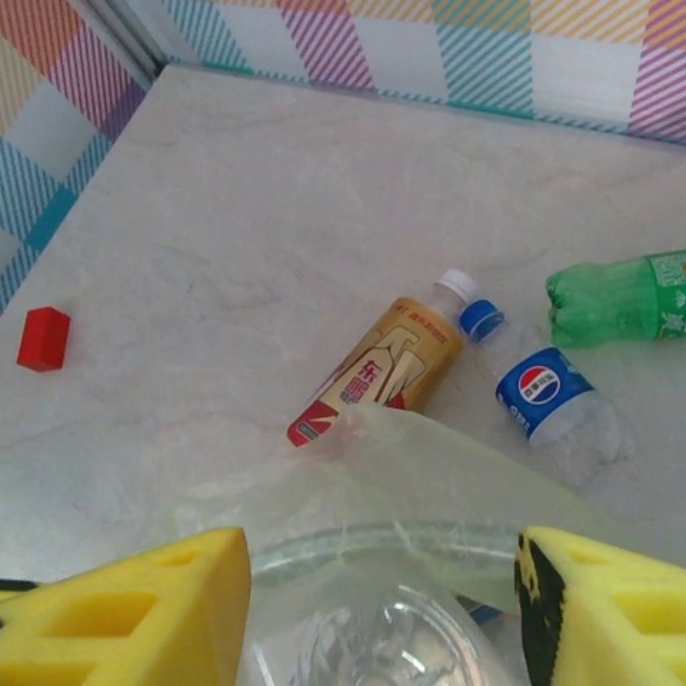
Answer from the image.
To crop this photo so the blue-labelled bottle at <550, 402> stays in but the green bottle at <658, 296> is cut off, which side should I trim from, right or left?
right
If only the left half of the picture were blacked out, would the green bottle at <658, 296> be mostly blacked out too?
no
If a zoomed-in crop is centered on the amber bottle at <379, 372> and I want it on the blue-labelled bottle at <550, 402> instead, which way do I slide the crop, right or left?
right
